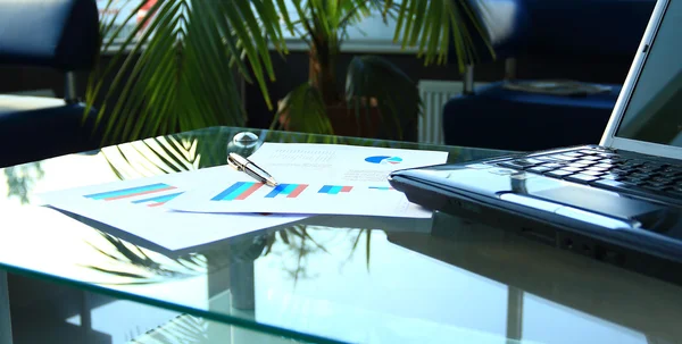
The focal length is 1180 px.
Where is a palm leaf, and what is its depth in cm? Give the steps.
Position in the image: (384, 94)
Edges: (352, 59), (413, 137)
Size in pixels = √((413 - 352)² + (137 - 59)²) = 99 px
True size ≈ 25.5 cm
Depth = focal length × true size / size in pixels = 1180 × 25.5 / 99 = 303.9 cm
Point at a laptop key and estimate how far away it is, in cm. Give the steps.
Position in the image: (620, 186)
Edges: (591, 182), (650, 192)
Size in pixels = √((650 - 591)² + (192 - 182)²) = 60 px
True size ≈ 5.8 cm
Depth = focal length × true size / size in pixels = 1180 × 5.8 / 60 = 114.1 cm
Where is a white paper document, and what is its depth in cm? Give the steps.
Position in the image: (313, 182)
Edges: (167, 204), (445, 161)
Size in pixels = √((445 - 167)² + (204 - 161)²) = 281 px
True size ≈ 30.7 cm
Depth = focal length × true size / size in pixels = 1180 × 30.7 / 281 = 128.9 cm
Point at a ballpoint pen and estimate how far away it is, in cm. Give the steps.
Position in the image: (250, 169)
Edges: (227, 156), (277, 184)
Size in pixels = √((277 - 227)² + (184 - 156)²) = 57 px
True size ≈ 6.6 cm
Depth = focal length × true size / size in pixels = 1180 × 6.6 / 57 = 136.6 cm
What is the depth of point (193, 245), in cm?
109.0
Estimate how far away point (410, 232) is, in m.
1.148
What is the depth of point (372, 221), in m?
1.178
